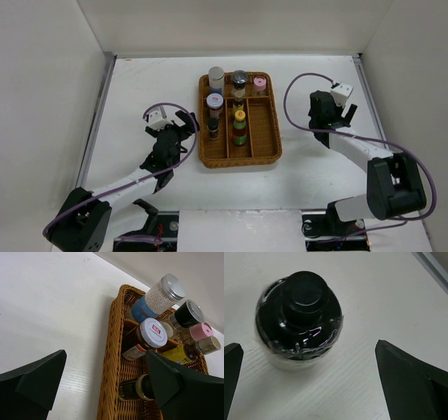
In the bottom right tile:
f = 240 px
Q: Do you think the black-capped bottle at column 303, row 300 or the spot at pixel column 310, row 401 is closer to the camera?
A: the black-capped bottle at column 303, row 300
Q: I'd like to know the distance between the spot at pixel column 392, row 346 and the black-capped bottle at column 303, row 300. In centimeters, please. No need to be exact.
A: 5 cm
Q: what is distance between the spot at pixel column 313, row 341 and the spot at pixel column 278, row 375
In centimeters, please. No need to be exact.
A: 12 cm
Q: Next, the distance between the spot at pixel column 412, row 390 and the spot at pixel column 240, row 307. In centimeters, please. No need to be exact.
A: 21 cm
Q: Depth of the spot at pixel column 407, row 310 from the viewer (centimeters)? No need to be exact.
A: 30 cm
